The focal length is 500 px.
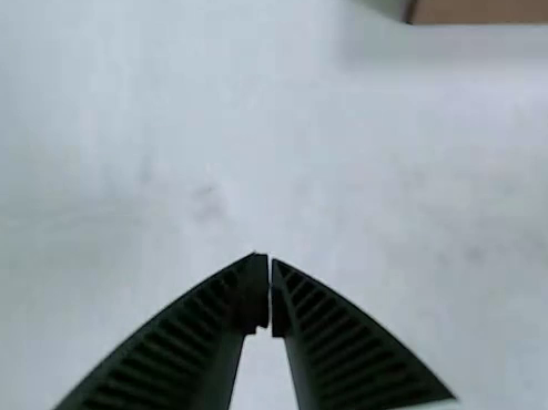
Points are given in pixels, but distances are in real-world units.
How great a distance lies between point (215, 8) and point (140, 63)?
47 mm

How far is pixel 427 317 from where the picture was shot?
0.702 ft

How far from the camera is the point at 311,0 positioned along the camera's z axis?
24.7 centimetres

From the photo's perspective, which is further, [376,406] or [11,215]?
[11,215]

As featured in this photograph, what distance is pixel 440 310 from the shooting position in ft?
0.70

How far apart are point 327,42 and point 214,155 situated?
7.8 centimetres

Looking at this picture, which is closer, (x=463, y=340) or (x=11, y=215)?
(x=463, y=340)

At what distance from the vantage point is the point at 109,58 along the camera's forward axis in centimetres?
25.2

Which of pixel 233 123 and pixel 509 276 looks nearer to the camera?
pixel 509 276

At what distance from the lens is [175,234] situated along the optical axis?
232 millimetres

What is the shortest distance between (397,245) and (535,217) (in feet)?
0.20

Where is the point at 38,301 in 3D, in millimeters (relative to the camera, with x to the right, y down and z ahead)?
(-107, 44, 234)

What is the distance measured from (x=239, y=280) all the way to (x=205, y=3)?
0.18 meters

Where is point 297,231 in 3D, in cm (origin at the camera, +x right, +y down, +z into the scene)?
(1.1, 1.2, 22.7)

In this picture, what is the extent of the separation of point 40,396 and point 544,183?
24.2cm

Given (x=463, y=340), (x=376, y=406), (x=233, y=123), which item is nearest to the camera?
(x=376, y=406)

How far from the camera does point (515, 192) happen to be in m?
0.22

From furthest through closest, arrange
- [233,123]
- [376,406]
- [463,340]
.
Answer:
[233,123]
[463,340]
[376,406]

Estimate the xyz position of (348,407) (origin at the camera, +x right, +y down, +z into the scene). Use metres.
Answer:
(0.012, 0.033, 0.083)

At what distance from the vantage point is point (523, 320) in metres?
0.21

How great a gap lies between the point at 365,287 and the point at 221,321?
12.4 cm

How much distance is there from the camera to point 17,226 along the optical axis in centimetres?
24.1

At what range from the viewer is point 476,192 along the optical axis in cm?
22.1
